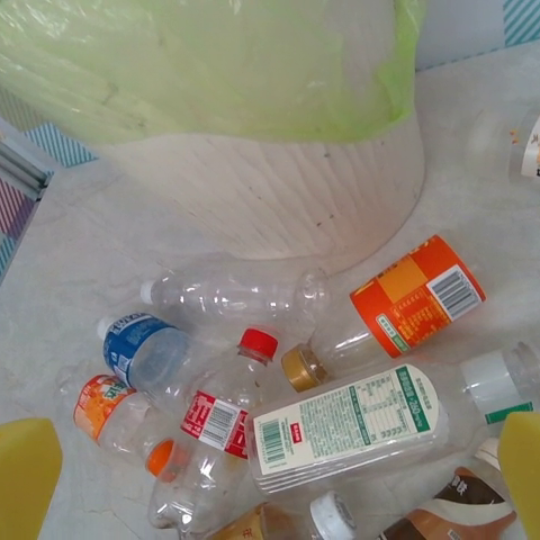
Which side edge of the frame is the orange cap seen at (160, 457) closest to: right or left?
Left.
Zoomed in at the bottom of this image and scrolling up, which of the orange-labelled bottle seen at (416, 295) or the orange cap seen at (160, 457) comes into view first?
The orange cap.
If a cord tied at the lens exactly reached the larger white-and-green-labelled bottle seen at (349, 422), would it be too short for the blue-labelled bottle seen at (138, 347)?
Yes.
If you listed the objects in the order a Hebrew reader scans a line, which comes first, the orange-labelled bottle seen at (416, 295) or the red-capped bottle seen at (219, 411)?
The orange-labelled bottle.
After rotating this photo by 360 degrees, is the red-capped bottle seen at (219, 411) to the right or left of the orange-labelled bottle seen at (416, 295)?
Left.
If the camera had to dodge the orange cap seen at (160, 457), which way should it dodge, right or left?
Right.
